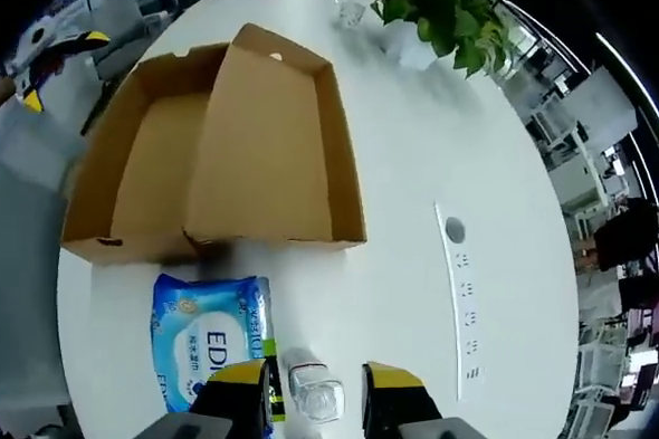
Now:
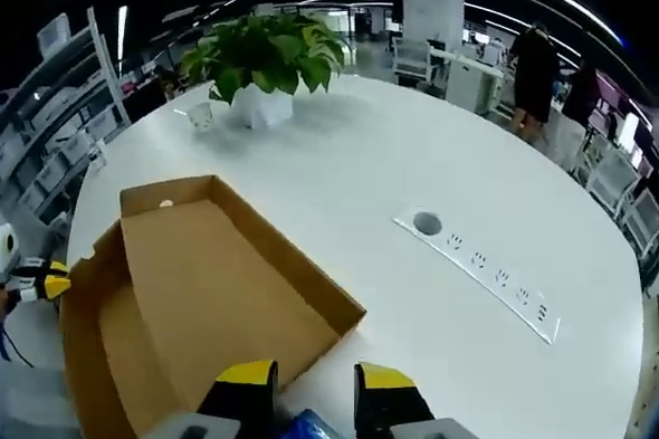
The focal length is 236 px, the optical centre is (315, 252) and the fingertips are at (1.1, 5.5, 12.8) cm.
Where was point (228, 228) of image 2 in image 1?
[312, 111]
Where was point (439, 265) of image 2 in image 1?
[438, 266]
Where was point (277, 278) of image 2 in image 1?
[321, 174]
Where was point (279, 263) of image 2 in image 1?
[332, 165]
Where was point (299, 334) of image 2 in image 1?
[305, 219]
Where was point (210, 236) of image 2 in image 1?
[295, 103]
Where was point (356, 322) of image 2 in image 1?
[352, 241]
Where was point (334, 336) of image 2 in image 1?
[328, 237]
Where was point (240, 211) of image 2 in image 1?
[331, 106]
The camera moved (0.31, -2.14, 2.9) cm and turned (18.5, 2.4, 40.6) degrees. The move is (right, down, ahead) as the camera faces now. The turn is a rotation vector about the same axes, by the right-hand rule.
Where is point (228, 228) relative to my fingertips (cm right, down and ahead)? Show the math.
Same point in image 1: (312, 111)
Lens distortion: too large to triangulate
Depth by eye ≈ 29.8 cm
Right of the camera ≈ -11.6 cm
Down from the camera ≈ -3.2 cm
Offset = (right, down, depth) - fingertips = (-11.6, -3.2, 29.8) - (1.1, 5.5, 12.8) = (-12.7, -8.7, 17.0) cm
Between the fingers? no
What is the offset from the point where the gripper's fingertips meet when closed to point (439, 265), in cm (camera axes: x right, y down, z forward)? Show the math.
Same point in image 1: (438, 266)
Lens distortion: too large to triangulate
Depth by eye ≈ 26.1 cm
Right of the camera ≈ 15.2 cm
Down from the camera ≈ 1.6 cm
Offset = (right, down, depth) - fingertips = (15.2, 1.6, 26.1) - (1.1, 5.5, 12.8) = (14.1, -3.9, 13.3) cm
Between the fingers? no
